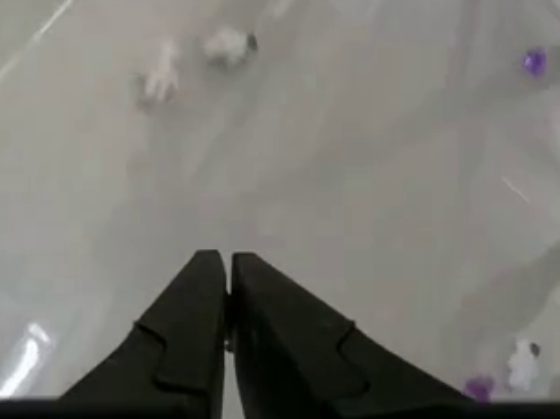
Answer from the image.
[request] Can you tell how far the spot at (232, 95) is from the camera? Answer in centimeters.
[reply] About 32.8 cm.
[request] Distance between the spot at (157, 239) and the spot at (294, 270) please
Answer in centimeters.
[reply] About 8.1 cm.
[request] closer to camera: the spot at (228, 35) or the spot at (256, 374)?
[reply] The spot at (256, 374).
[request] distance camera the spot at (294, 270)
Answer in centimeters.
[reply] About 32.4 cm.
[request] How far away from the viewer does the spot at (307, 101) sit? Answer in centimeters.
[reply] About 36.1 cm.
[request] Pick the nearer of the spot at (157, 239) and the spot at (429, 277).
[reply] The spot at (157, 239).
